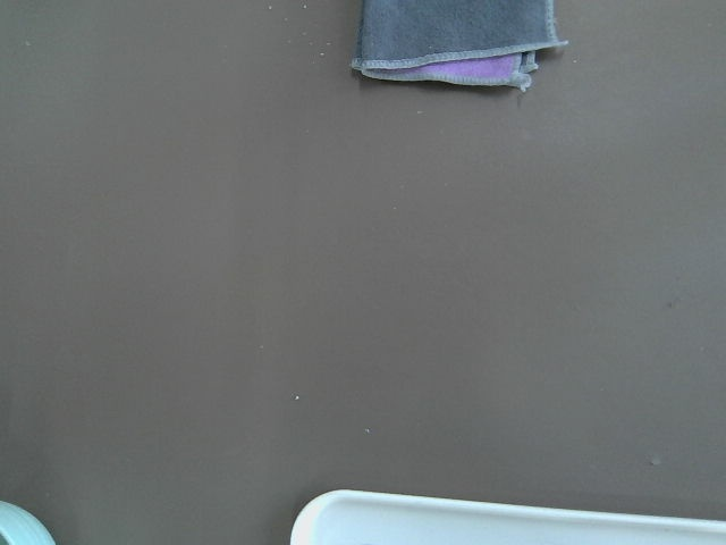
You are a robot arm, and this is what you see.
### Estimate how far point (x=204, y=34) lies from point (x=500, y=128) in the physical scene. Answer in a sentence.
The estimated distance from point (x=204, y=34) to point (x=500, y=128) is 23.2 cm.

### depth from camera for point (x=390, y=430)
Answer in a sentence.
Looking through the camera, point (x=390, y=430) is about 34.0 cm away.

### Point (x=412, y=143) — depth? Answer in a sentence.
The distance from the camera to point (x=412, y=143) is 35.7 cm.

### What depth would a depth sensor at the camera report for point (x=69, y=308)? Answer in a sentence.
The estimated depth of point (x=69, y=308) from the camera is 39.4 cm.

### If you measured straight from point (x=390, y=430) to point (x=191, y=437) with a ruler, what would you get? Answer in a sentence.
A string stretched from point (x=390, y=430) to point (x=191, y=437) would measure 14.1 cm.

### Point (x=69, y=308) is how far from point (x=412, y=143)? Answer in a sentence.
Point (x=412, y=143) and point (x=69, y=308) are 28.1 cm apart.

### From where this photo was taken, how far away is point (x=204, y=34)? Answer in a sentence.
In this image, the depth of point (x=204, y=34) is roughly 39.6 cm.

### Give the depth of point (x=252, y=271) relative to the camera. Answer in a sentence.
The range from the camera to point (x=252, y=271) is 36.9 cm.

